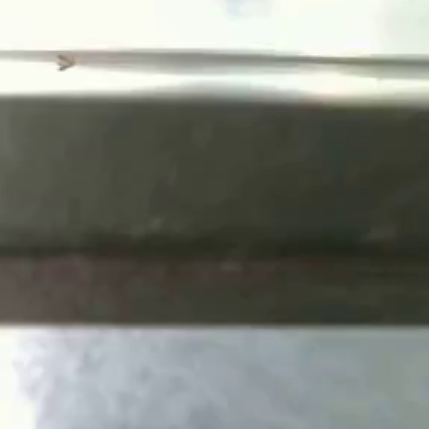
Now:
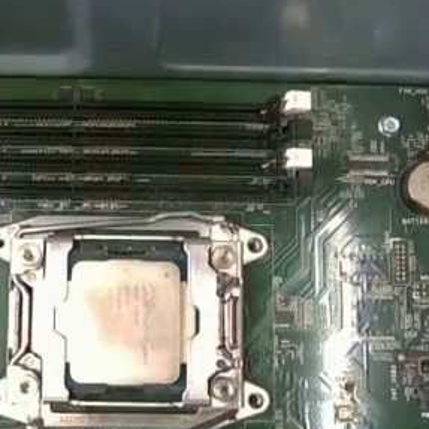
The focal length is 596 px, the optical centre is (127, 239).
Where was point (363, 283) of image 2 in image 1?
out of view
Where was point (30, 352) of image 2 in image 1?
out of view
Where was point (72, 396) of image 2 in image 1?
out of view
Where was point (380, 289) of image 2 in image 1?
out of view
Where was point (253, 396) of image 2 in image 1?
out of view
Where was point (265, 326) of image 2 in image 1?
out of view
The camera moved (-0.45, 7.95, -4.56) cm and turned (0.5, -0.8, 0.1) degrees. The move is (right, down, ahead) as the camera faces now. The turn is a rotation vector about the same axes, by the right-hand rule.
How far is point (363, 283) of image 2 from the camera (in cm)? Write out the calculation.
Match in image 1: out of view, so can't triangulate
Depth by eye ≈ 21.8 cm
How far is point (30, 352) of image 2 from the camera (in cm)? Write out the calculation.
Match in image 1: out of view, so can't triangulate
Depth by eye ≈ 20.9 cm
